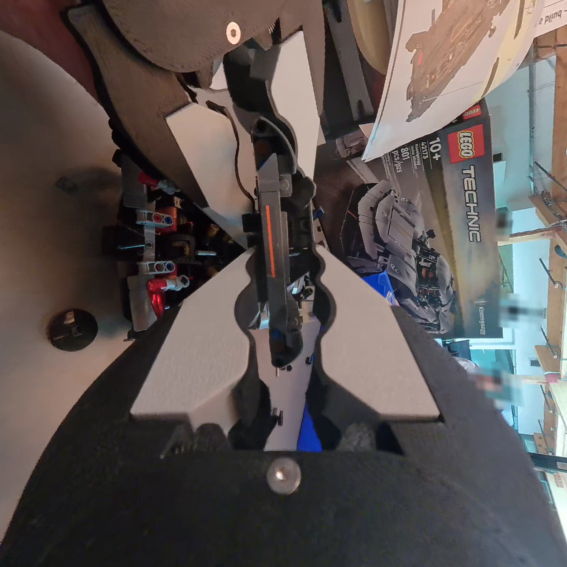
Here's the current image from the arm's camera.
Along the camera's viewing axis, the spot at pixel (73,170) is 17.9 cm out.
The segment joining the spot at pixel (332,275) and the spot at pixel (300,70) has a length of 9.6 cm.
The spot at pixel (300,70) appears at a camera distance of 12.8 cm.
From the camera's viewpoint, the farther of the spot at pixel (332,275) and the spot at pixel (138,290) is the spot at pixel (138,290).
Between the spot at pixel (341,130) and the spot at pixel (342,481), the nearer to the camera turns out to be the spot at pixel (342,481).
